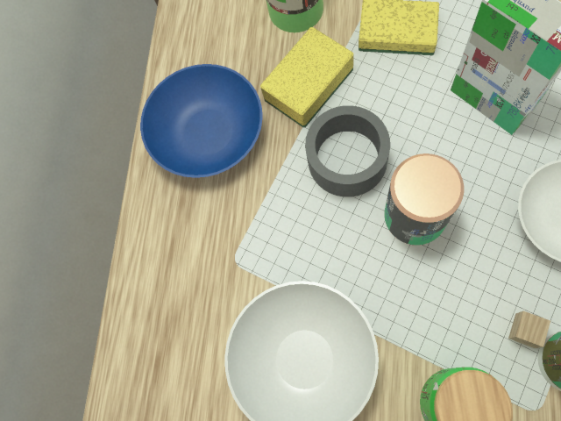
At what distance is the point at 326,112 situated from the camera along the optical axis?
66.7 cm

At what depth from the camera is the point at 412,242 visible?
0.643 metres

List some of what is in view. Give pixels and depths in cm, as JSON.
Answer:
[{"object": "sponge", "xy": [308, 76], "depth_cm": 69.3}, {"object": "block", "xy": [529, 330], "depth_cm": 58.9}, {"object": "bowl", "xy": [301, 355], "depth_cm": 63.6}]

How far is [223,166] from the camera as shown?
696 millimetres

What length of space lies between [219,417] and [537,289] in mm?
387

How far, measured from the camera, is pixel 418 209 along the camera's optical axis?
1.830 feet

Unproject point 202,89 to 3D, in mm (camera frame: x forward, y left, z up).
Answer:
(736, 101, 157)

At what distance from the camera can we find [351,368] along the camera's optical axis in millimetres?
616

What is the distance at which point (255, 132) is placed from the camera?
0.692m

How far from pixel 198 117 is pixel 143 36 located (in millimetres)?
367

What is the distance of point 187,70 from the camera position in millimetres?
718

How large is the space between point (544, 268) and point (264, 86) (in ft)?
1.298

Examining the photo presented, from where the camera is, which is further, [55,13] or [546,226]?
[55,13]

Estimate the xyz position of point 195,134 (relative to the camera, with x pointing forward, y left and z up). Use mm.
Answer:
(731, 111, 98)

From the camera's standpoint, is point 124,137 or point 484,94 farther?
point 124,137

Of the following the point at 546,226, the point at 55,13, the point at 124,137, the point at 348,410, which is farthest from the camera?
the point at 124,137

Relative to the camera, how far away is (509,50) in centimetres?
56.4

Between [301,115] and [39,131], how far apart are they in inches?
12.97
